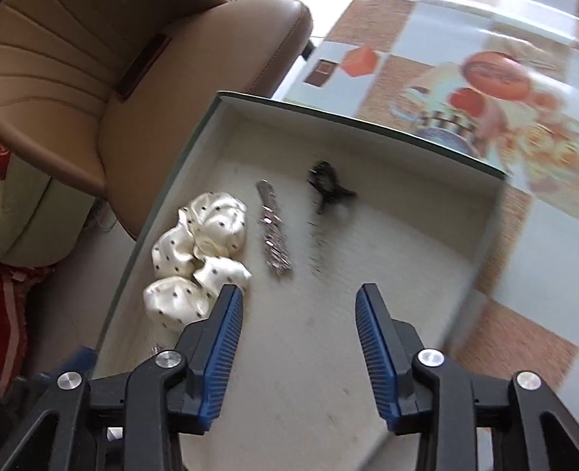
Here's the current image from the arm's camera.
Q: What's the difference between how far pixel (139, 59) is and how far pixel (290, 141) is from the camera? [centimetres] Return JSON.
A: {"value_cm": 39.5}
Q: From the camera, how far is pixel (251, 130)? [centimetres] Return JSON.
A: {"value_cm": 25.6}
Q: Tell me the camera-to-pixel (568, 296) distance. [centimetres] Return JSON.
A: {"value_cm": 13.9}
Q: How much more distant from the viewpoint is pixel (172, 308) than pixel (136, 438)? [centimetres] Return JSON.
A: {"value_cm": 13.8}
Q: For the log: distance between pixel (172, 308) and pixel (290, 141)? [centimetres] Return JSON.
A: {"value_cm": 13.8}
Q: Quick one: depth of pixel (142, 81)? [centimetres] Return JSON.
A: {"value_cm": 60.7}
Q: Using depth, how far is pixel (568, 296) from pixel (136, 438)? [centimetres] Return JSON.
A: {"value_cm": 20.2}
